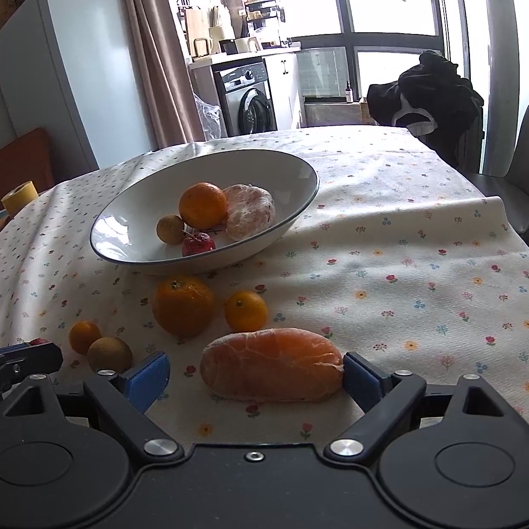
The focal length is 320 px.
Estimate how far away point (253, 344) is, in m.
0.155
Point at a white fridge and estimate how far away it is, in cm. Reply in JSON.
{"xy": [65, 60], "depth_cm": 71.9}
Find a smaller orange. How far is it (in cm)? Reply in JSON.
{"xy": [246, 313], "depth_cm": 17.9}
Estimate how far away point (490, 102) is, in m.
0.795
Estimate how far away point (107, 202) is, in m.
0.406
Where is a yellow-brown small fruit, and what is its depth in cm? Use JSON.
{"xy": [109, 353], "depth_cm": 17.1}
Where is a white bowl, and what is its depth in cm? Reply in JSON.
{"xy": [123, 236], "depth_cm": 27.6}
